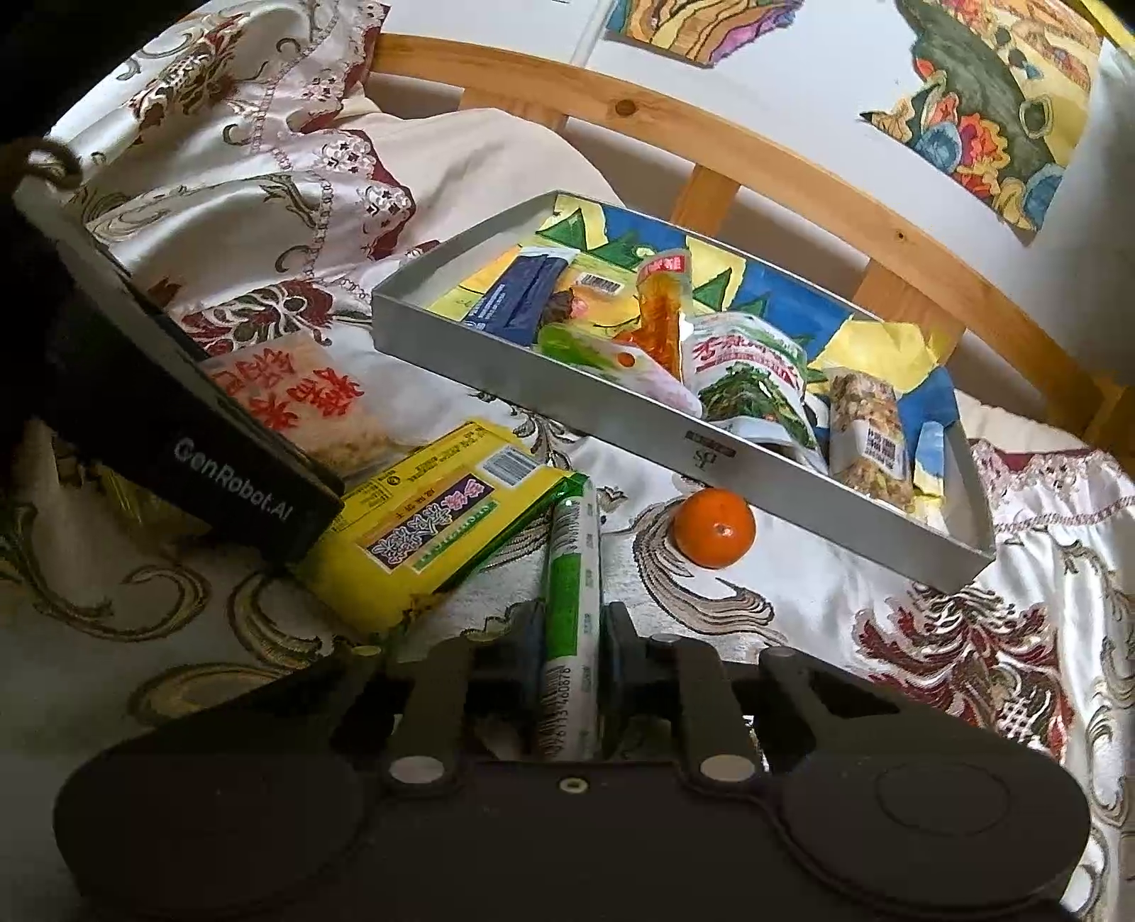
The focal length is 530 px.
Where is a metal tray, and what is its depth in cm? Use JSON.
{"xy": [691, 446], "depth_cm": 23.4}
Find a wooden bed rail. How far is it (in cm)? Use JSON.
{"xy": [912, 279], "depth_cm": 39.6}
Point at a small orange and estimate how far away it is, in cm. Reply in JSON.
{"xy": [715, 526], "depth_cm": 20.8}
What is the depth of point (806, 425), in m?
0.259
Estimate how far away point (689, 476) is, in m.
0.247
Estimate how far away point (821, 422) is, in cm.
31.0
